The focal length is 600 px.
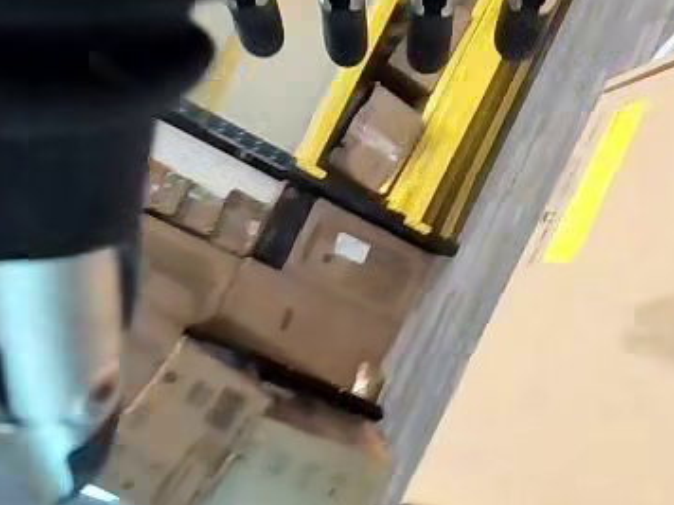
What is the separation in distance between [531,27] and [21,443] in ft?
0.502

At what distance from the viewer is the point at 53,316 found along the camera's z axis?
89 mm

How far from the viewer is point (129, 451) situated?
4.364 ft

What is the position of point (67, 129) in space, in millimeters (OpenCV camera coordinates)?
(-28, -13, 63)

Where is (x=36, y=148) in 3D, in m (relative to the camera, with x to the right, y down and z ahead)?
(-0.033, -0.011, 0.067)

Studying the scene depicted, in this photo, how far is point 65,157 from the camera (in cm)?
7.4

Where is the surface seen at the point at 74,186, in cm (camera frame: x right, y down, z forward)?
(-3.3, -0.9, 7.8)

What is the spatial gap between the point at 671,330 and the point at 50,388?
0.247 m

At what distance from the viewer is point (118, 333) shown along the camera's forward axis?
100mm

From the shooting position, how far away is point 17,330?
0.288 ft

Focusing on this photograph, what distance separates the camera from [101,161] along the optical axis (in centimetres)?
7.8

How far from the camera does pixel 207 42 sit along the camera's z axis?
0.071m

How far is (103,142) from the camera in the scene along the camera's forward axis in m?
0.075

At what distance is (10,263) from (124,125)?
0.091ft

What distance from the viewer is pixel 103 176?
80 mm
